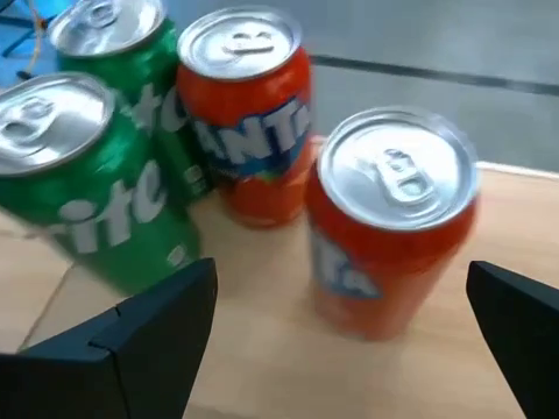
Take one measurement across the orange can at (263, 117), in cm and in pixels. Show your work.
Actual span ≈ 6.0 cm
Edge pixels: (190, 119), (312, 116)
Apparent span = √((312 - 190)² + (119 - 116)²) = 122 px
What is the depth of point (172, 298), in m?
0.08
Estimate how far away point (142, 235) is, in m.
0.18
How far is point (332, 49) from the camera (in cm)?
177.2
